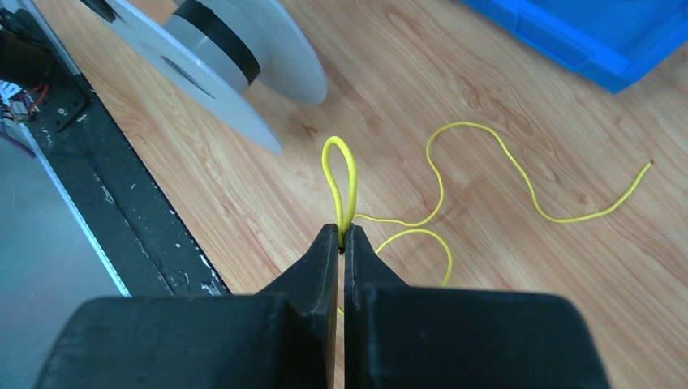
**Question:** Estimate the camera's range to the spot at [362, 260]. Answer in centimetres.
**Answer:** 10.1 centimetres

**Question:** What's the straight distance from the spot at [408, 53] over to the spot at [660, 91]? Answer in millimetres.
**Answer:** 243 millimetres

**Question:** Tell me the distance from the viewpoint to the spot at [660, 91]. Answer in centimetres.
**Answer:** 32.8 centimetres

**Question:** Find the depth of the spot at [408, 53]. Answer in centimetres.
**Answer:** 38.7 centimetres

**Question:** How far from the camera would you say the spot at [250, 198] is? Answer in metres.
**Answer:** 0.427 metres

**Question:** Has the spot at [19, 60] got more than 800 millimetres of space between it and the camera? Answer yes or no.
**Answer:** no

